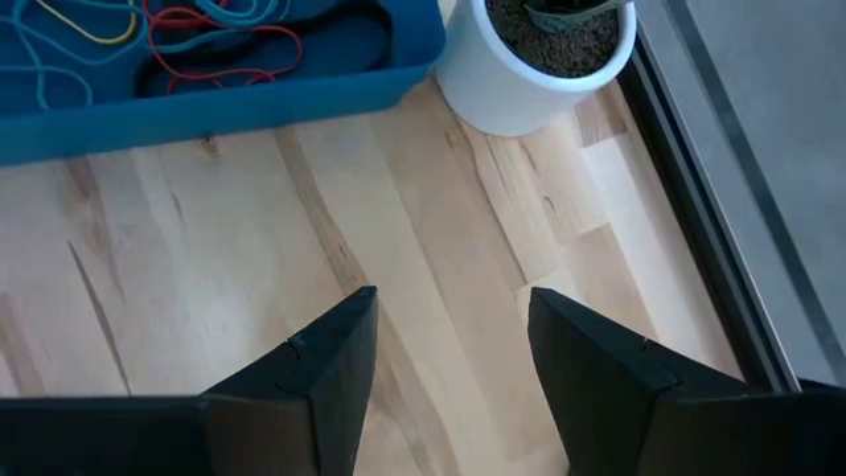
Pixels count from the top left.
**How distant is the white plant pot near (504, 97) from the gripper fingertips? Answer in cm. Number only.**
16.3

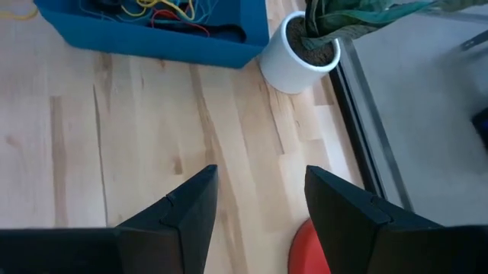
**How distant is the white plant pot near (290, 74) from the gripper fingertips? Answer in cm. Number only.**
26.4

